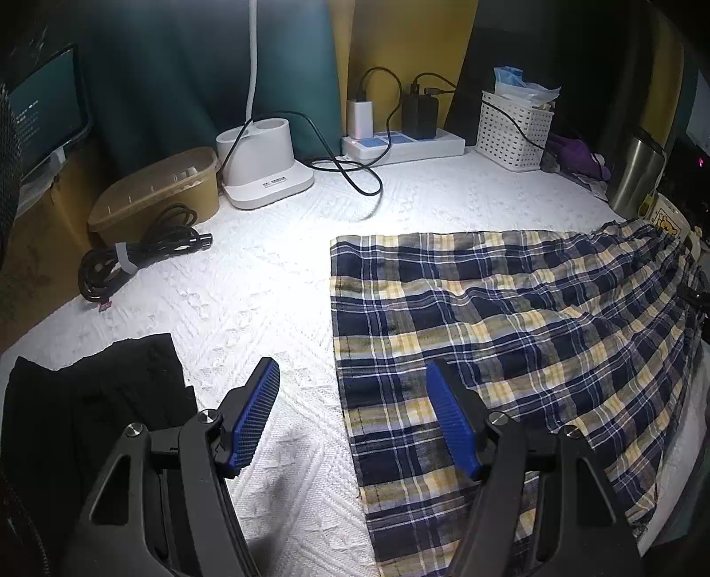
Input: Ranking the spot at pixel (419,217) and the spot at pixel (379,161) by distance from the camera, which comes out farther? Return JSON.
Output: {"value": "spot at pixel (379,161)"}
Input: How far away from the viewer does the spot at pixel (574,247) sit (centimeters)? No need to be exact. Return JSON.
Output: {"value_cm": 21}
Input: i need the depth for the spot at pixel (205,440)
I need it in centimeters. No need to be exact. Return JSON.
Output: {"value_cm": 6}
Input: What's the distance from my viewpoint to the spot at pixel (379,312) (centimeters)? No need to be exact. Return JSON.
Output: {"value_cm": 17}
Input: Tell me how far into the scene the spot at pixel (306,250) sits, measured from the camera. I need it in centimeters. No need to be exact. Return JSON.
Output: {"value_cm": 22}
